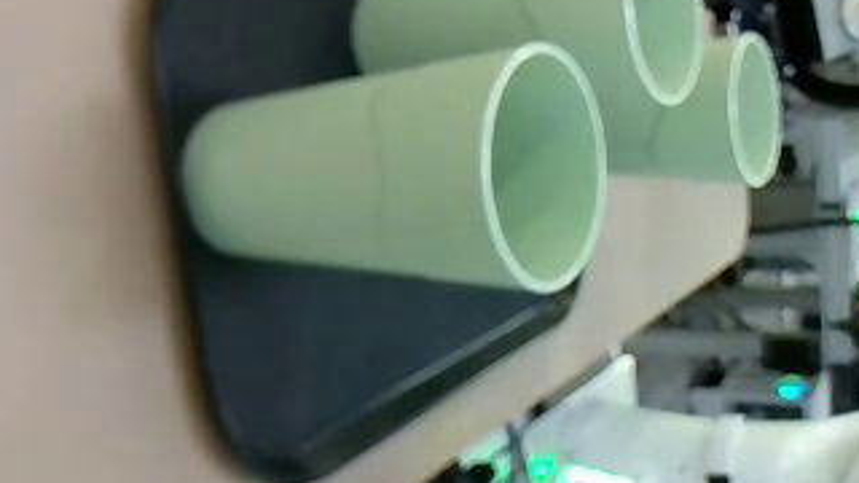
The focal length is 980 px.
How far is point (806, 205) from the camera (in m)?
2.27
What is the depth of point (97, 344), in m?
0.35
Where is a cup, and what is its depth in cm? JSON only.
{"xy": [452, 173], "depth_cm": 30.7}
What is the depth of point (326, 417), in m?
0.47
